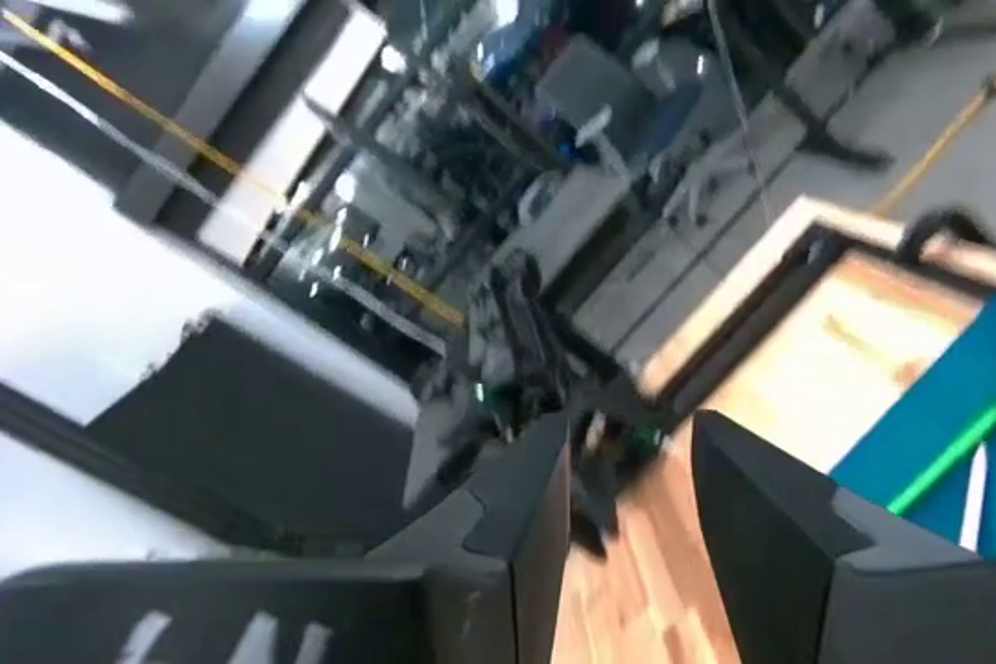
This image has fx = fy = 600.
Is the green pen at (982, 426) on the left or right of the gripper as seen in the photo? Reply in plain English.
The side of the gripper that the green pen at (982, 426) is on is the right.
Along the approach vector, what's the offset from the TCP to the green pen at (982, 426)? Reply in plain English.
Counting only the direction the gripper points, the green pen at (982, 426) is ahead of the jaw tips by 283 mm.
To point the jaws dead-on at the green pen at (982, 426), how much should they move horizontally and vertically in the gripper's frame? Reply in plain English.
The alignment correction needed for the green pen at (982, 426) in gripper coordinates is 279 mm right and 158 mm down.
